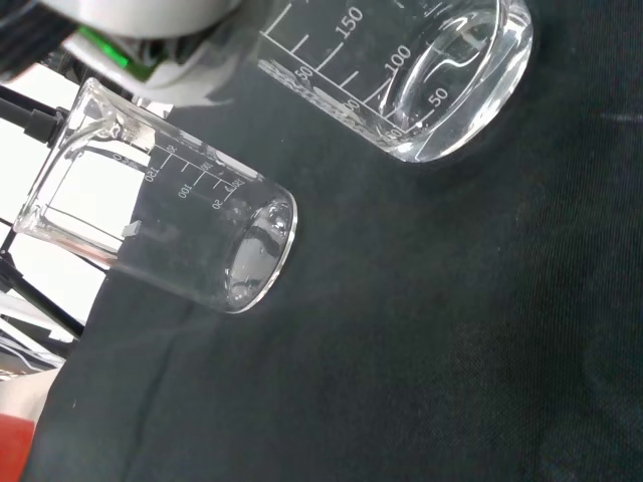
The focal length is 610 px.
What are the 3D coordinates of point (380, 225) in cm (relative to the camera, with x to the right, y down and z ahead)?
(1.9, -0.6, 21.4)

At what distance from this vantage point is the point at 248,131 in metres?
0.382

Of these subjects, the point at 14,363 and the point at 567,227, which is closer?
the point at 567,227

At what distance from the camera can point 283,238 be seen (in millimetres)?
262

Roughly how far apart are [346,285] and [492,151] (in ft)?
0.224

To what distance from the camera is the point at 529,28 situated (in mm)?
186

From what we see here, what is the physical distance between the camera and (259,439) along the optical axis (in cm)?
21.6

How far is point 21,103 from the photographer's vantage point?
76.0 cm

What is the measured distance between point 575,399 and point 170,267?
0.554 ft

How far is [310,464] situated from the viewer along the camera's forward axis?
0.187 metres

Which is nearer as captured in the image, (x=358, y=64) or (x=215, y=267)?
(x=358, y=64)

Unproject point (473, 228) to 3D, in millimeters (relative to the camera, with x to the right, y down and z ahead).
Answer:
(42, -4, 173)

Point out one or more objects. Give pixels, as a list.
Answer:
- close beaker (422, 70)

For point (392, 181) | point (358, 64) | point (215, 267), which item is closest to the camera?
point (358, 64)

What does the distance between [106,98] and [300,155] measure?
100 millimetres

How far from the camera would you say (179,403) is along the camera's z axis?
0.939 feet

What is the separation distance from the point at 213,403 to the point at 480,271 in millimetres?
142

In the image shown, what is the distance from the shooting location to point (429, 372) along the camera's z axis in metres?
0.163
